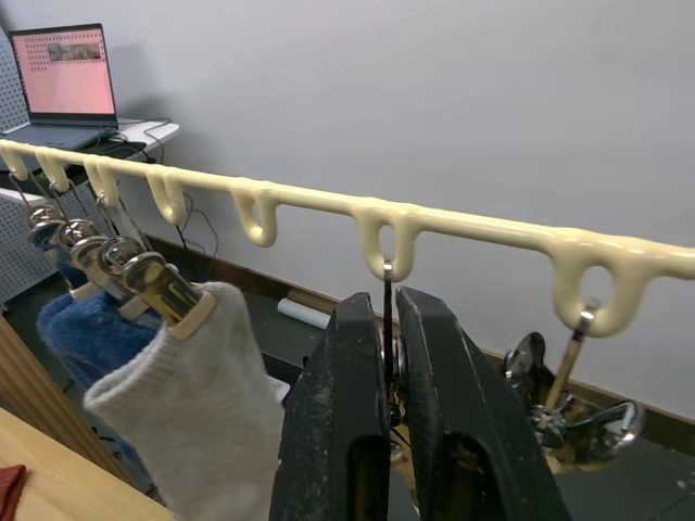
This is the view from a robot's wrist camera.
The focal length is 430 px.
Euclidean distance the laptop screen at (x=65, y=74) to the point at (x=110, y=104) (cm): 15.0
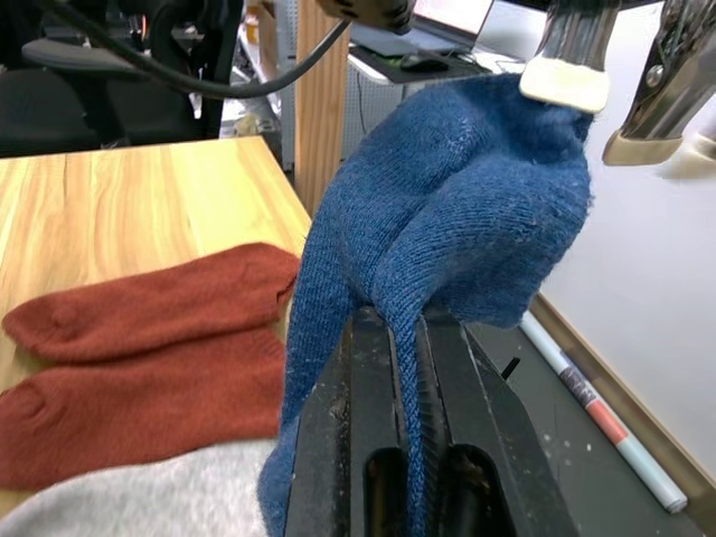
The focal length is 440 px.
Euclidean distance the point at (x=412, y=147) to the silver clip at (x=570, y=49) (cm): 4.8
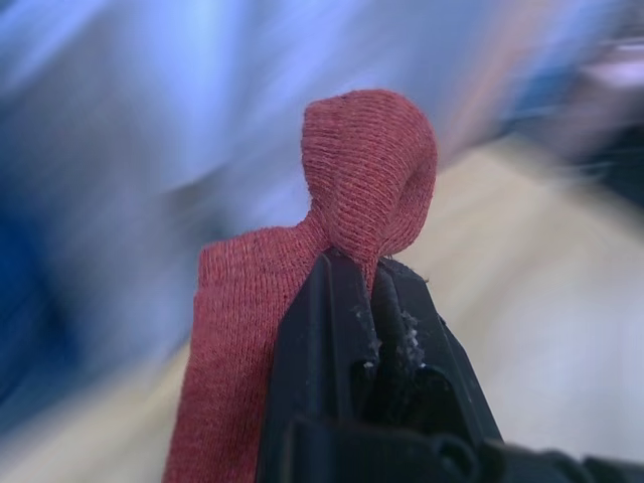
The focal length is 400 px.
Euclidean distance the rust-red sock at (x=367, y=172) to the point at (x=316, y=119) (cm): 2.4
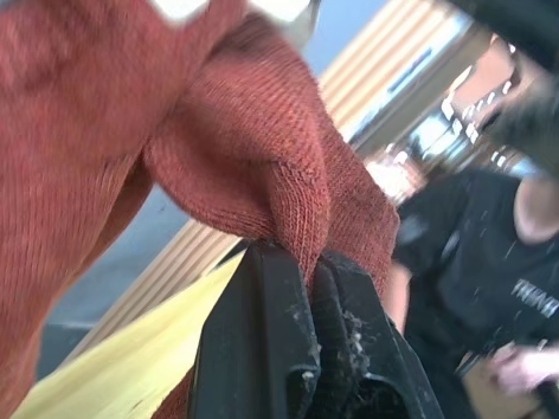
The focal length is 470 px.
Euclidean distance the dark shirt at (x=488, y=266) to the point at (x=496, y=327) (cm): 13.2
